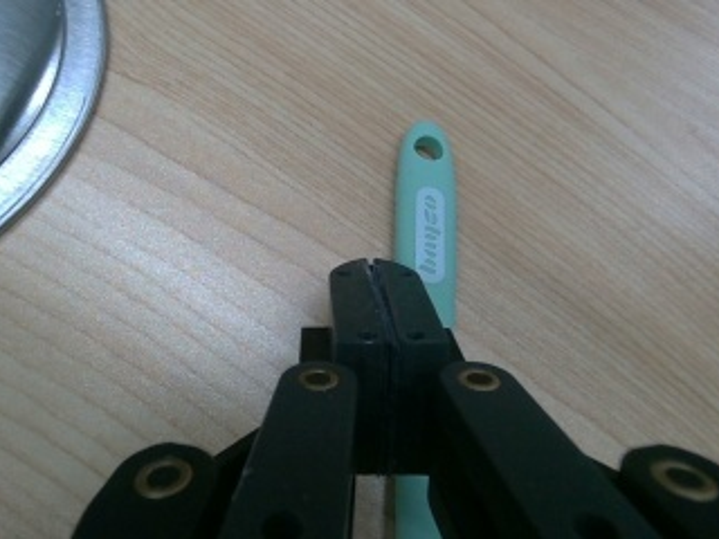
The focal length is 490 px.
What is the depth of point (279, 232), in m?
0.117
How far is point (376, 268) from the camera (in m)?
0.093
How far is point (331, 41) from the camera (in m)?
0.137
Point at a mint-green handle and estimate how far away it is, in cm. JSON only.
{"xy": [423, 241], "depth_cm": 11.7}
